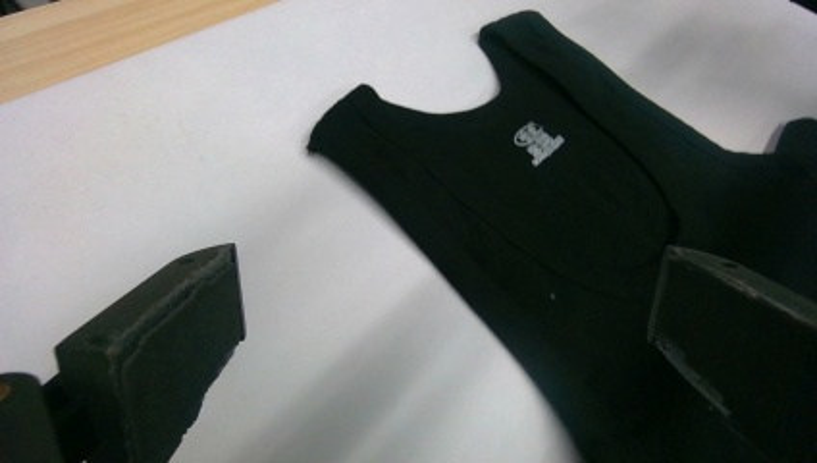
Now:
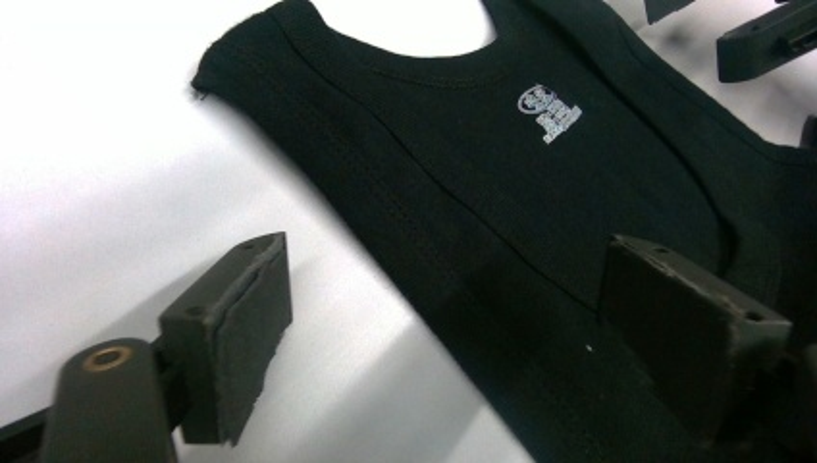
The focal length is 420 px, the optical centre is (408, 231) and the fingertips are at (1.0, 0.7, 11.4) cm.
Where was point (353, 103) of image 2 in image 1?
[401, 151]
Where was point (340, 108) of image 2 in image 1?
[393, 156]
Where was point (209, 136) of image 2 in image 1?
[317, 177]
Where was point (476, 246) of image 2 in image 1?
[480, 236]
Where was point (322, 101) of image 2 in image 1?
[383, 152]
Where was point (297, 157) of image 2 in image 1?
[369, 187]
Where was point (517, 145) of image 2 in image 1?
[512, 169]
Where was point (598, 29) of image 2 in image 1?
[581, 76]
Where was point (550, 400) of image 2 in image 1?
[522, 323]
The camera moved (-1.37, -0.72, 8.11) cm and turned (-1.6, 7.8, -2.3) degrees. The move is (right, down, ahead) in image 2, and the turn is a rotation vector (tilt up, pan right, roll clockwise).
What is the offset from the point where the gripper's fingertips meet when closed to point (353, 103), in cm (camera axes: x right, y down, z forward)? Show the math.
Match in image 1: (401, 151)
Lens distortion: small
Without the rotation = (401, 151) rotated by (1.6, -7.8, 2.3) degrees = (347, 136)
Parallax in y = 136 − 103 = 33 px
Pixels from centre = 136 − 231 = -95 px
Depth = (focal length × move down − pixels from centre × move ahead) ÷ parallax = (420 × (-0.72) − (-95) × 8.11) ÷ 33 = (-302.4 − (-770.45)) ÷ 33 = 468.05 ÷ 33 = 14.2 cm
Right of the camera = (x − centre x) × depth ÷ focal length = (353 − 408) × 14.2 ÷ 420 = -1.9 cm
Down from the camera = (y − centre y) × depth ÷ focal length = (103 − 231) × 14.2 ÷ 420 = -4.3 cm
Offset = (right, down, depth) − fingertips = (-1.9, -4.3, 14.2) − (1.0, 0.7, 11.4) = (-2.9, -5.0, 2.8) cm
If I closed now, would that point be between the fingertips? no
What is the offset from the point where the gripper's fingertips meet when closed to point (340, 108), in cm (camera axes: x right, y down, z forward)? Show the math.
Match in image 1: (393, 156)
Lens distortion: small
Without the rotation = (393, 156) rotated by (1.6, -7.8, 2.3) degrees = (338, 141)
Parallax in y = 141 − 108 = 33 px
Pixels from centre = 141 − 231 = -90 px
Depth = (focal length × move down − pixels from centre × move ahead) ÷ parallax = (420 × (-0.72) − (-90) × 8.11) ÷ 33 = (-302.4 − (-729.9)) ÷ 33 = 427.5 ÷ 33 = 13.0 cm
Right of the camera = (x − centre x) × depth ÷ focal length = (340 − 408) × 13.0 ÷ 420 = -2.1 cm
Down from the camera = (y − centre y) × depth ÷ focal length = (108 − 231) × 13.0 ÷ 420 = -3.8 cm
Offset = (right, down, depth) − fingertips = (-2.1, -3.8, 13.0) − (1.0, 0.7, 11.4) = (-3.1, -4.5, 1.6) cm
If I closed now, would that point be between the fingertips? no
